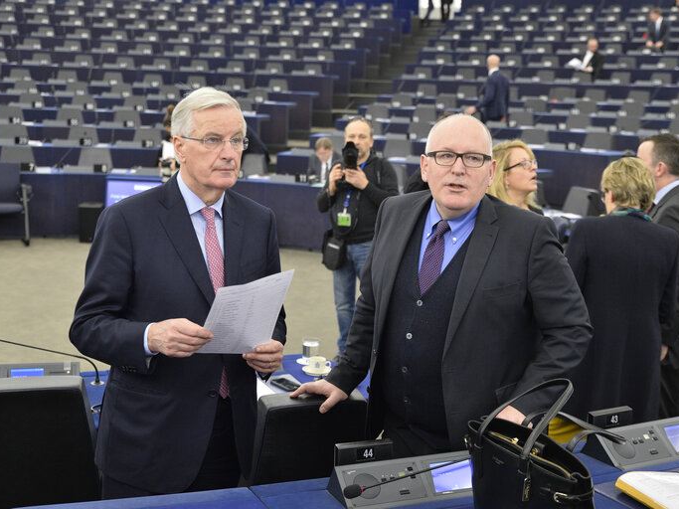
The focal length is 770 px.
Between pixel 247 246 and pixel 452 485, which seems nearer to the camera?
pixel 452 485

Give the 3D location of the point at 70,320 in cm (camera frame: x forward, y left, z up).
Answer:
(569, 199, -49)

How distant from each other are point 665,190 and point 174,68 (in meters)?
12.5

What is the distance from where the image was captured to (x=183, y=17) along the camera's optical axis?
18166 millimetres

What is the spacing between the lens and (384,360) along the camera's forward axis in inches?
75.8

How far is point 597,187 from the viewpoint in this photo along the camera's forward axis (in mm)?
8586

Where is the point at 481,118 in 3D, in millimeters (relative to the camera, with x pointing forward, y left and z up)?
(10659, -1966, 1876)

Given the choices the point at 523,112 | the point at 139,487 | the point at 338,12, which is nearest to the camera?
the point at 139,487

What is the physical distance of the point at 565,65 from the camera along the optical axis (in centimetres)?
1450

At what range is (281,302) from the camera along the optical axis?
6.41ft

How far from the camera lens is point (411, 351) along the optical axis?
185cm

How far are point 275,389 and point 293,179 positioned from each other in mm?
5312

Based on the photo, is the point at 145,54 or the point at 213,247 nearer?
the point at 213,247

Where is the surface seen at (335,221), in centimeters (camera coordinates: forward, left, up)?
(448, 2, 19)

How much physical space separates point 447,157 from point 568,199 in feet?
18.2

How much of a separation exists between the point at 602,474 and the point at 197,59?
14.3m

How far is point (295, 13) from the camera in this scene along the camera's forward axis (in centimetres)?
1847

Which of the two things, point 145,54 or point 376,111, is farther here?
point 145,54

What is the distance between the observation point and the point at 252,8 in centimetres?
1912

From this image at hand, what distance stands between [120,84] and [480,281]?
1250cm

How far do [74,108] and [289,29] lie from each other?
24.0 feet

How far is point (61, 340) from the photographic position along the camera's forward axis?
209 inches

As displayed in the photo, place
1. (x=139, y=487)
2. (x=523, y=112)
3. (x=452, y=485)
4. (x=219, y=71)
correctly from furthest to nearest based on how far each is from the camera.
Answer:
(x=219, y=71) → (x=523, y=112) → (x=139, y=487) → (x=452, y=485)
